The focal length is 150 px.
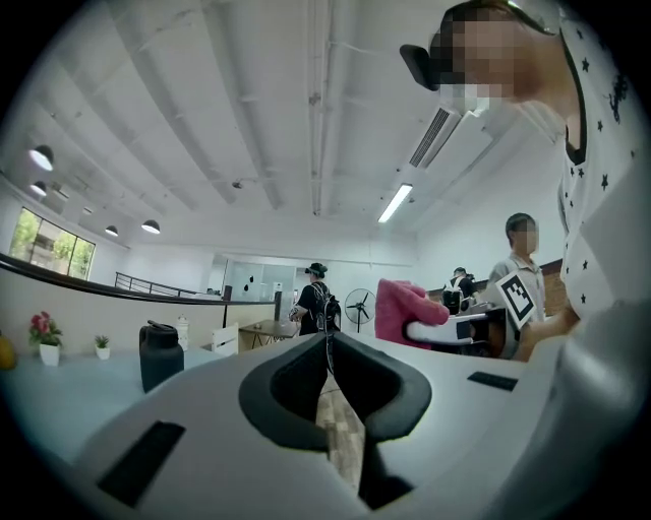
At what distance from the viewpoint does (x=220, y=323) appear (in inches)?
43.60

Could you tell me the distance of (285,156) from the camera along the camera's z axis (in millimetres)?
2541

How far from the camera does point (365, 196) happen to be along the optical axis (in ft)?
10.967

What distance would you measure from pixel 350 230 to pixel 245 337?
3.425 metres

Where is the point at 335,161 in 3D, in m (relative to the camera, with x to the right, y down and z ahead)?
(0.159, -1.701, 2.463)

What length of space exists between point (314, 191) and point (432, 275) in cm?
340.7

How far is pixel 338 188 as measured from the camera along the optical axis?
10.458 feet

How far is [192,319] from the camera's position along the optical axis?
79.1cm

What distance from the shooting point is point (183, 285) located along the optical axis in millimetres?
3383

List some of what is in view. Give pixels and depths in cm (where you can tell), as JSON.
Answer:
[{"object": "kettle", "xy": [160, 355]}, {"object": "cloth", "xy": [400, 311], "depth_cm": 14.6}]

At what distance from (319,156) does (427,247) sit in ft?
11.018

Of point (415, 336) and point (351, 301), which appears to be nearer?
point (415, 336)

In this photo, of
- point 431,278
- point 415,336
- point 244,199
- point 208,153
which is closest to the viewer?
point 415,336

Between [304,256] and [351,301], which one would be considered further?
[304,256]

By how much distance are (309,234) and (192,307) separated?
3.309 metres

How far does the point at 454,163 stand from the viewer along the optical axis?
1.932m

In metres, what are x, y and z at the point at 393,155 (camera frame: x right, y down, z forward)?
(1.156, -1.765, 2.249)

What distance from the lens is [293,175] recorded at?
300.0 centimetres
